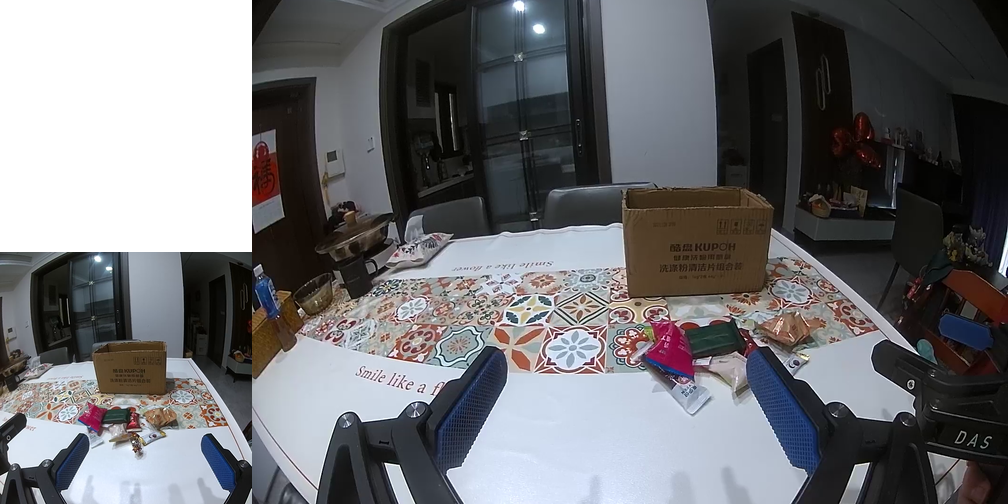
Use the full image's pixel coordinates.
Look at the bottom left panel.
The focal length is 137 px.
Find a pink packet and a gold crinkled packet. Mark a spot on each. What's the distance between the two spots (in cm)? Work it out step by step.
Pink packet: at (92, 418), depth ~ 30.6 cm
Gold crinkled packet: at (161, 416), depth ~ 31.3 cm
Offset across the image ~ 16.3 cm
Depth offset = 31.3 - 30.6 = 0.7 cm
Total distance = sqrt(offset across the image**2 + depth offset**2) = sqrt(16.3**2 + 0.7**2) = 16.3 cm
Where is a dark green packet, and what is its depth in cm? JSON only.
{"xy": [116, 416], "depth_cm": 33.5}
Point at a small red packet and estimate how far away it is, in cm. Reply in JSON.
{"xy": [134, 421], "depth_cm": 32.1}
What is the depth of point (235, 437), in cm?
27.1
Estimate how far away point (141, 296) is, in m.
1.220
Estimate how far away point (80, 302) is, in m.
1.333
